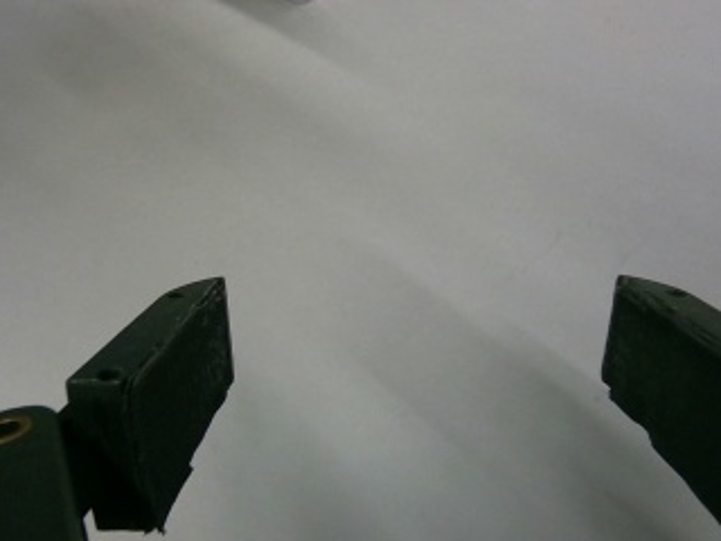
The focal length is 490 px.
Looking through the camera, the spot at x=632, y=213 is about 141mm away.
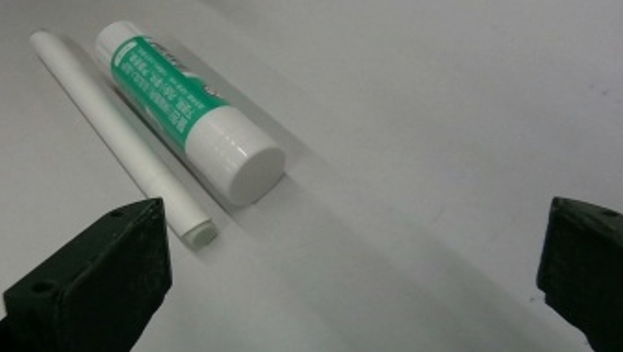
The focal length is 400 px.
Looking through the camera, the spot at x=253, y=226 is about 144mm away.
